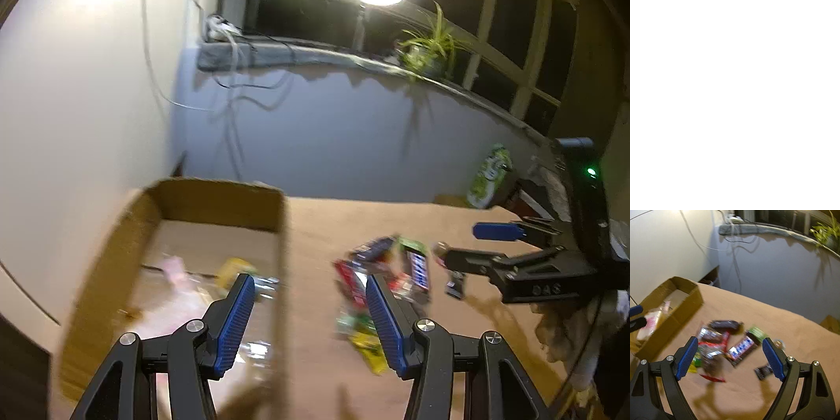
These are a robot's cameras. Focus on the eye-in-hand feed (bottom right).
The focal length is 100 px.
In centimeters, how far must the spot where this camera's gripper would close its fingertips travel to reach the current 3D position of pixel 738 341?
9.3

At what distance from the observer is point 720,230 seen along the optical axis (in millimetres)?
461

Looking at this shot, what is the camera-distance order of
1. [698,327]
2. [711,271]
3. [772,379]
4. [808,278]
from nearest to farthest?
1. [772,379]
2. [698,327]
3. [808,278]
4. [711,271]

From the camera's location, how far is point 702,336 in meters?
0.190

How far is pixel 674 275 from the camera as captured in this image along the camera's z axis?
0.414 meters

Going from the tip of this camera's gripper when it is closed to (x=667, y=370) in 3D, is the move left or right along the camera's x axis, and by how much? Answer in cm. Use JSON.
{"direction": "left", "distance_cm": 4.3}

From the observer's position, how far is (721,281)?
0.848 m

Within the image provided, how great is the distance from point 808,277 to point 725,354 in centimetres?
62.3

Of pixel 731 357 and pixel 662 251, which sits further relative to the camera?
pixel 662 251

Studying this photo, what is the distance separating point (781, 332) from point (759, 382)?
128mm

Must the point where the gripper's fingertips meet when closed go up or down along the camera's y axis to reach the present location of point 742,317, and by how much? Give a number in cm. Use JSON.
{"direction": "up", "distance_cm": 2.5}

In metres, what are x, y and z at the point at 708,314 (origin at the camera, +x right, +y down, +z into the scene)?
(-0.070, -0.001, 0.263)

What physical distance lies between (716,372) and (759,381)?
0.089 meters

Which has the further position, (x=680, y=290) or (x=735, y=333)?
(x=680, y=290)

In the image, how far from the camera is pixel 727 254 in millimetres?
616

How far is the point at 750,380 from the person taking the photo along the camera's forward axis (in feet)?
0.542

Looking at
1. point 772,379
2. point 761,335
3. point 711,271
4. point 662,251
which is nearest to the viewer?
point 772,379

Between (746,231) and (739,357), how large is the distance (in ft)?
2.028

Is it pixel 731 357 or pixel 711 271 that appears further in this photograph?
pixel 711 271

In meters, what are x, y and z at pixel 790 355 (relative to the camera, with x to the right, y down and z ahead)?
(0.127, 0.093, 0.186)

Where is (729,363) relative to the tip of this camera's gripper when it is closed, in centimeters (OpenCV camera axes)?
(-0.4, 6.8, 5.9)

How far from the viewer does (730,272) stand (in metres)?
0.733

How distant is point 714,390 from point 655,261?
501 millimetres

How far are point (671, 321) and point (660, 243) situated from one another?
0.369m

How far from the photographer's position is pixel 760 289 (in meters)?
0.719

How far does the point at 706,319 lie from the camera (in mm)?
255

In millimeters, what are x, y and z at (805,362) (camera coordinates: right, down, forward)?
(167, 112, 170)
